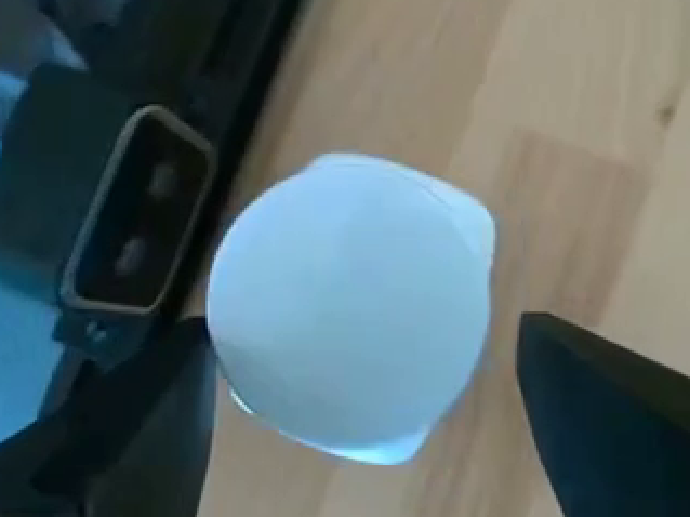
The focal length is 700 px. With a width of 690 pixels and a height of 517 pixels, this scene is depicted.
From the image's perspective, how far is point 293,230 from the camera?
0.102m

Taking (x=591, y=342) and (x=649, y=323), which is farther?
(x=649, y=323)

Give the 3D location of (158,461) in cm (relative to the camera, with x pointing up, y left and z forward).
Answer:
(-2.1, 2.0, 7.4)

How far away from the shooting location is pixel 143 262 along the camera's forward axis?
0.150m

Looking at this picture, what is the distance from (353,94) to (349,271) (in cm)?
9.3

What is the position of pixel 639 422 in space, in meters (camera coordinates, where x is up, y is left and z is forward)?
(-0.018, -0.032, 0.077)

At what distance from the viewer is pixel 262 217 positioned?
10.2 cm

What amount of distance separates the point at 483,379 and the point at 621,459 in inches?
3.60

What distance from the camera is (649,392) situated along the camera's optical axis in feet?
0.259

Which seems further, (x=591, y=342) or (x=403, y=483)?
(x=403, y=483)

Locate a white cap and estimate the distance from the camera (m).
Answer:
(351, 301), 0.100 m

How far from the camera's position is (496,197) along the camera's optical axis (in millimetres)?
175

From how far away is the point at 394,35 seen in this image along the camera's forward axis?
181 millimetres

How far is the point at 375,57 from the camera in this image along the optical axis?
0.596ft

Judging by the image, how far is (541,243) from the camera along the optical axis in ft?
0.569

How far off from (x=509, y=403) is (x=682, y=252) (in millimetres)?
55

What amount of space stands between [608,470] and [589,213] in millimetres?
100
